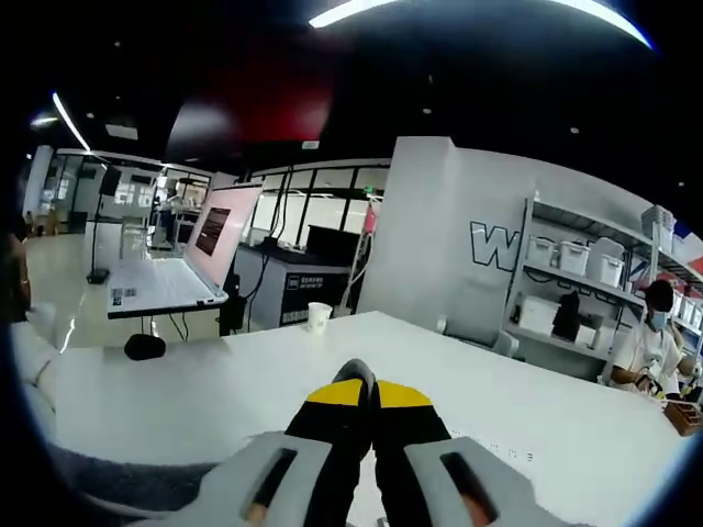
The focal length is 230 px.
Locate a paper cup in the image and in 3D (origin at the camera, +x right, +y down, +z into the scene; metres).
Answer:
(319, 315), at (-0.132, 0.118, 0.659)

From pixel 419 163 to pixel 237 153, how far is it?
251.8cm

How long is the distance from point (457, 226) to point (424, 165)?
0.815 meters

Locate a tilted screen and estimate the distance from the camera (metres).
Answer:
(213,245), 0.447 metres

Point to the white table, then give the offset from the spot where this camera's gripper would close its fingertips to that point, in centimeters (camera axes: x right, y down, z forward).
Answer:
(220, 394), offset (-25.2, 14.5, 16.6)

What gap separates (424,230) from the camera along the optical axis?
2.447 metres

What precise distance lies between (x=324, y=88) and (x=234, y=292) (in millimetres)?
526

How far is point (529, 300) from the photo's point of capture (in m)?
1.691

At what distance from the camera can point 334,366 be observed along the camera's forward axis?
0.508 meters

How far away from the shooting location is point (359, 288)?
288.9cm

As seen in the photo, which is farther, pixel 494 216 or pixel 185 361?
pixel 494 216

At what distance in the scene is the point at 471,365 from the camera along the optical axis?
26.04 inches

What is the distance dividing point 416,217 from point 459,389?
7.276 feet

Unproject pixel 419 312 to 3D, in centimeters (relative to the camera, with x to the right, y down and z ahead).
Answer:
(59.9, 41.0, 247.6)

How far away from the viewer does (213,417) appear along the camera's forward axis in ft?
0.782

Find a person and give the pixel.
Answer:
(645, 343)

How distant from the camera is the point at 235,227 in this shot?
0.412 metres

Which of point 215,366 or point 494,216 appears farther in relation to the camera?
point 494,216

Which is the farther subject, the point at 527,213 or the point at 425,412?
the point at 527,213

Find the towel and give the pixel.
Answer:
(115, 474)

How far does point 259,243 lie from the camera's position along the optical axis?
2650 millimetres

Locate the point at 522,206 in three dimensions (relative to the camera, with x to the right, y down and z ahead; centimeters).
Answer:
(174.4, -75.4, 205.2)
